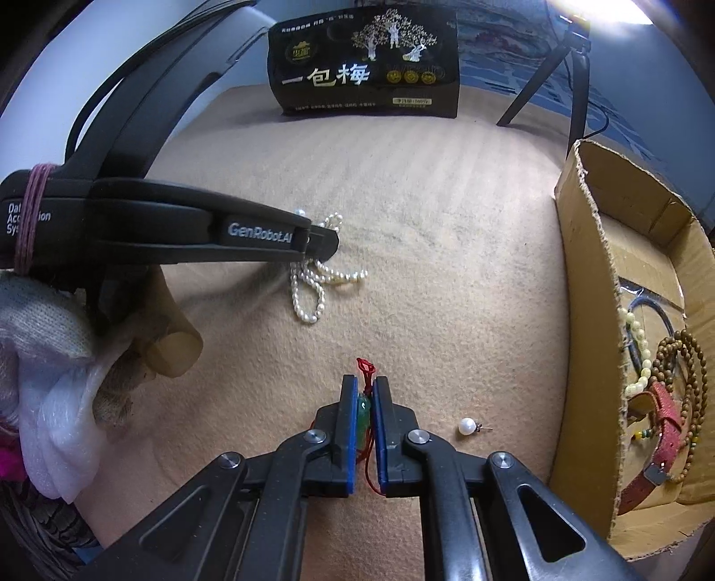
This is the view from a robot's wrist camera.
<question>Which object, pixel (368, 148) or pixel (351, 197), has more distance to the camera? Tell me briefly.</question>
<answer>For pixel (368, 148) versus pixel (351, 197), the deeper object is pixel (368, 148).</answer>
<question>Tell me whether pixel (161, 402) is closer to the camera than pixel (504, 458).</question>
<answer>No.</answer>
<question>checking depth order, pixel (431, 330) or pixel (459, 126) nearer the camera? Use a full sentence.</question>
<answer>Of pixel (459, 126) and pixel (431, 330), the one nearer the lens is pixel (431, 330).</answer>
<question>Depth of pixel (248, 413) from the viewer? Roughly is fine. Tell me briefly.</question>
<answer>The scene depth at pixel (248, 413) is 136 mm.</answer>
<question>Please compute the straight-line distance between pixel (368, 148) and pixel (504, 458). Roughly is fine. Tell me briefly.</question>
<answer>The distance separating pixel (368, 148) and pixel (504, 458) is roughly 267 mm.</answer>
